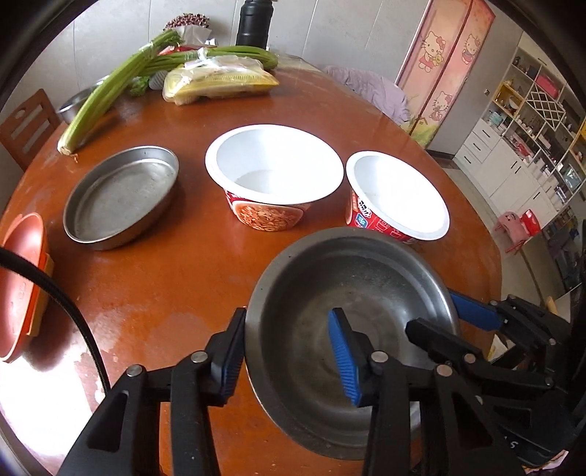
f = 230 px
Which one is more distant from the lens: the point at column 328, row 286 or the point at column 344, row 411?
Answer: The point at column 328, row 286 sits farther back.
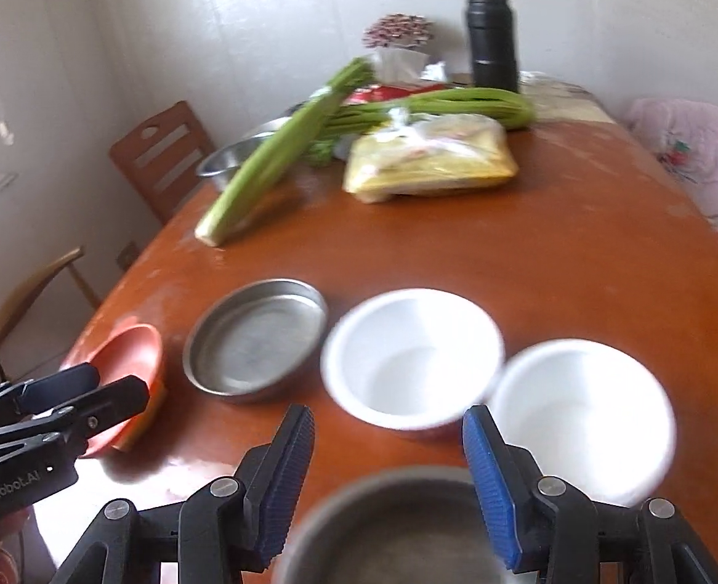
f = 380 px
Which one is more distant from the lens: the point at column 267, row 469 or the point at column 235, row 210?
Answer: The point at column 235, row 210 sits farther back.
